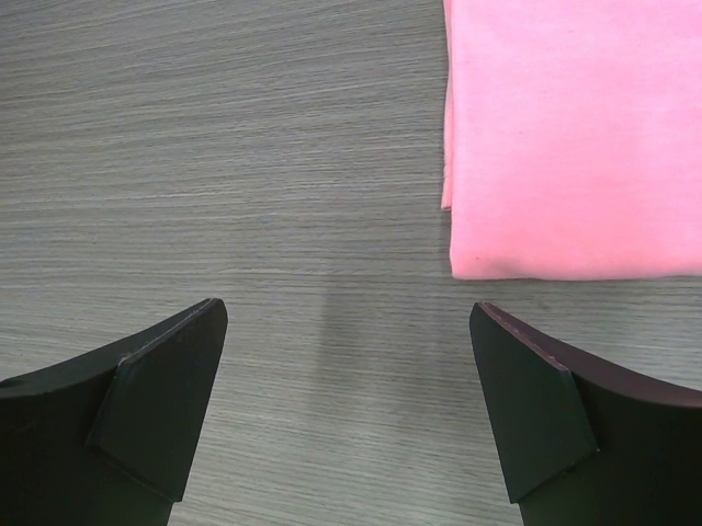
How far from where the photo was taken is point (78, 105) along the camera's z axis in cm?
34.3

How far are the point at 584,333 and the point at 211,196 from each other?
0.232 metres

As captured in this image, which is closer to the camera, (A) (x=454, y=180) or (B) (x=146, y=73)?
(A) (x=454, y=180)

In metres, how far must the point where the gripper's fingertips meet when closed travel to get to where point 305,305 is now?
0.100

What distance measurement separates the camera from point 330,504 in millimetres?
217

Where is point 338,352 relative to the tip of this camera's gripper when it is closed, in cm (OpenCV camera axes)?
(-0.5, 3.1, 8.5)

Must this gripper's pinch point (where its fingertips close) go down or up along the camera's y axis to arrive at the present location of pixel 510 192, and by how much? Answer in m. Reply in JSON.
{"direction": "up", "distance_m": 0.051}

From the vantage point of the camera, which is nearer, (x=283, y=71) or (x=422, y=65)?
(x=422, y=65)

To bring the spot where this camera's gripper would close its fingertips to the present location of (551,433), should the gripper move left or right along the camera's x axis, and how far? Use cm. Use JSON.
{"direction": "right", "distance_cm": 4.5}

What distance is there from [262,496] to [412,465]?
0.276 feet

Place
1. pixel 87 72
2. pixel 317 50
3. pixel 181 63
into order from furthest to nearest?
pixel 87 72
pixel 181 63
pixel 317 50

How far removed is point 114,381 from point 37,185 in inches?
13.18

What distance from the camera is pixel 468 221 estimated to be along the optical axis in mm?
202

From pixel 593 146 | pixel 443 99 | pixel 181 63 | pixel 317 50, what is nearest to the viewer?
pixel 593 146

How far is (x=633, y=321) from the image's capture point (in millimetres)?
196

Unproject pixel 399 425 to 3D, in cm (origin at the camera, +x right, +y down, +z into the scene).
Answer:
(2.4, 8.2, 21.6)

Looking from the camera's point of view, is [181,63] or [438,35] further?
[181,63]

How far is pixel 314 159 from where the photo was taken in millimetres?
267

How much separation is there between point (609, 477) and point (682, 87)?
0.197m

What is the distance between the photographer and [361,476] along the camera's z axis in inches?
8.51

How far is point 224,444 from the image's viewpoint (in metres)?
0.241

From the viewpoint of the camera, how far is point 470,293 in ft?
0.725

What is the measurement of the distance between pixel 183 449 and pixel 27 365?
10.08 inches

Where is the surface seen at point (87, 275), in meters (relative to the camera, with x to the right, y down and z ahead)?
(-0.187, 0.009, 0.300)

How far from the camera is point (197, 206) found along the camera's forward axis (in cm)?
28.5

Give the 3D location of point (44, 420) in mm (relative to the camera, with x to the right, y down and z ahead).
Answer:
(-47, 24, 64)

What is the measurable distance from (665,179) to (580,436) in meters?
0.157
